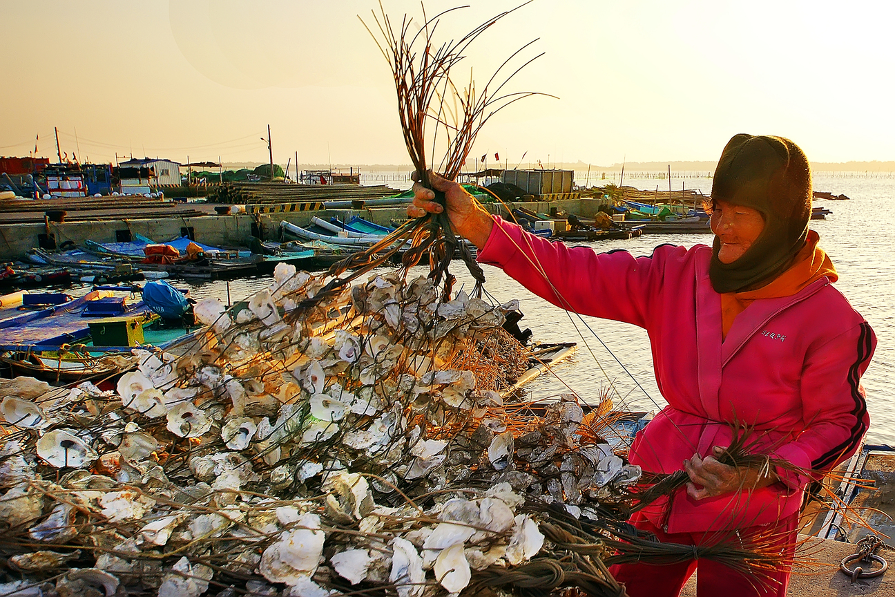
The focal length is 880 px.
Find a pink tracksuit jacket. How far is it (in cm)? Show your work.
Pixel: (711, 373)
Edges: (496, 218), (849, 457)
Span in the image = √((849 - 496)² + (457 - 218)²) = 426 px
Physical span ≈ 77.6 cm
Depth = focal length × physical span / span in the image = 880 × 77.6 / 426 = 160.3 cm
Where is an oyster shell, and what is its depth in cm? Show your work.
Pixel: (65, 449)
Edges: (38, 441), (96, 458)
Span in the image = √((96 - 38)² + (458 - 441)²) = 60 px
Physical span ≈ 10.7 cm
Depth = focal length × physical span / span in the image = 880 × 10.7 / 60 = 156.9 cm
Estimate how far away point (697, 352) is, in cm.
162.5
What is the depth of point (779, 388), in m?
1.589
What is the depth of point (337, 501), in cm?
150.1
